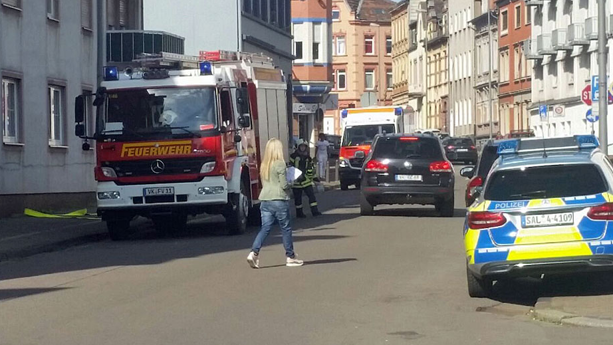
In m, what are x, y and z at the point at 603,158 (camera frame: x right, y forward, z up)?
(3.03, 13.06, 0.14)

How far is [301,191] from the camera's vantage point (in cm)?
2731

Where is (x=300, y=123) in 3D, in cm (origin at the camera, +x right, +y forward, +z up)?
(-35, 7112, 270)

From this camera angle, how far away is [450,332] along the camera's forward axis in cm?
1073

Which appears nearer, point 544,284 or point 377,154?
point 544,284

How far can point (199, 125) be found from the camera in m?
21.1

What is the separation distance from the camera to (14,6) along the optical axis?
28.5 meters

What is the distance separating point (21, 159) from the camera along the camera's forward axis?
2875 centimetres

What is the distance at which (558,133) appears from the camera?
7736 cm

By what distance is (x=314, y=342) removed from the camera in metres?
10.2

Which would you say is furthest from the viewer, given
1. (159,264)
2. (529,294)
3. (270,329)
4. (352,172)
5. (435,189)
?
(352,172)

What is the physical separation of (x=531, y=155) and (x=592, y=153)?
24.4 inches

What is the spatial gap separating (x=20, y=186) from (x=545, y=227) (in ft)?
61.1

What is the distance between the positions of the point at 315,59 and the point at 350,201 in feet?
135

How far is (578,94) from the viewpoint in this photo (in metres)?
72.7

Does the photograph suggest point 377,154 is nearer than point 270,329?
No

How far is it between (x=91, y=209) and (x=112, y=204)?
10168 millimetres

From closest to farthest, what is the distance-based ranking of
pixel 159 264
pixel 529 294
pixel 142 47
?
pixel 529 294 → pixel 159 264 → pixel 142 47

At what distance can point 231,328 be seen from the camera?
36.0 feet

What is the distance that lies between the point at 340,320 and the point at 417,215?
16350 millimetres

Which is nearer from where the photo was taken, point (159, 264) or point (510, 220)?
point (510, 220)

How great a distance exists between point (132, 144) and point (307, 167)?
7548 mm

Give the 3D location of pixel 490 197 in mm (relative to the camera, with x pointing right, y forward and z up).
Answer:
(1806, 12553, -248)
